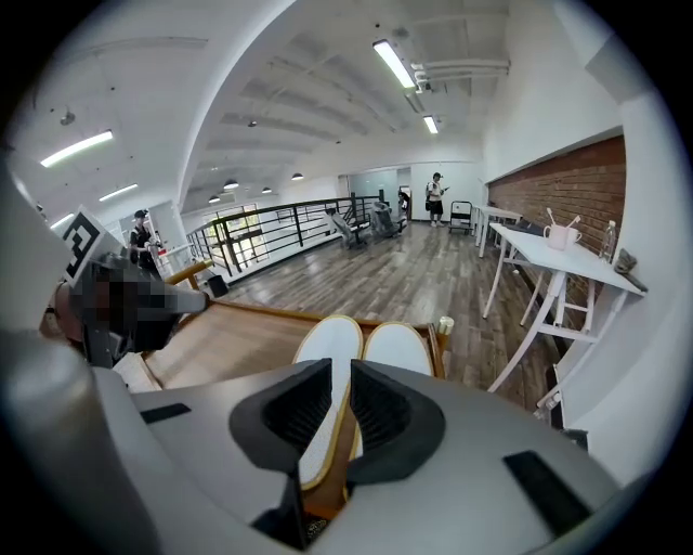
what depth is the point at (265,286) at
I need it in meters. Digits only.
Answer:
2.07
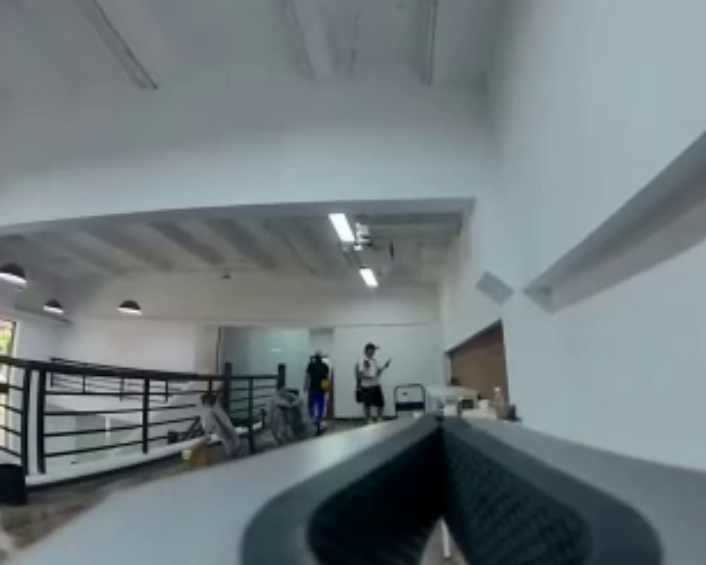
what depth is the point at (362,304) at
I need it in meters. Digits only.
Answer:
6.78
